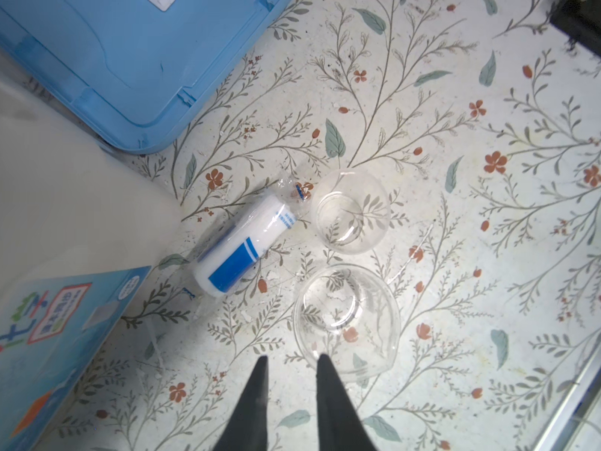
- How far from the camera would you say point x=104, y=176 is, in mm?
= 113
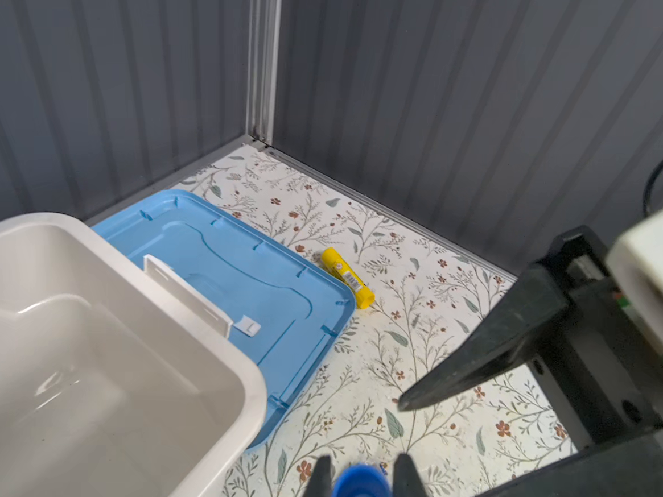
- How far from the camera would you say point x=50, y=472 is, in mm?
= 338
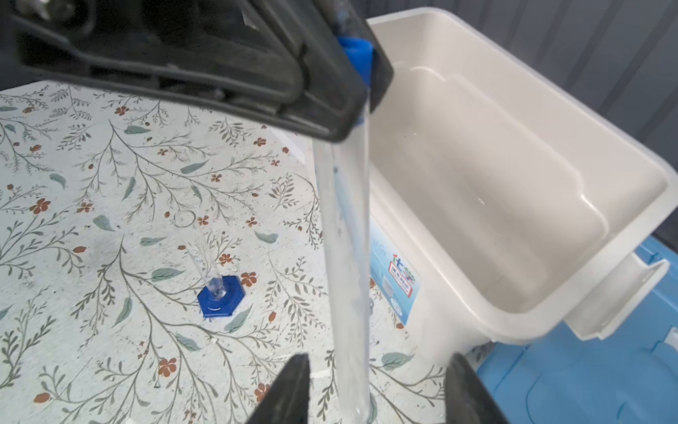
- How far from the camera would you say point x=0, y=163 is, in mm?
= 467
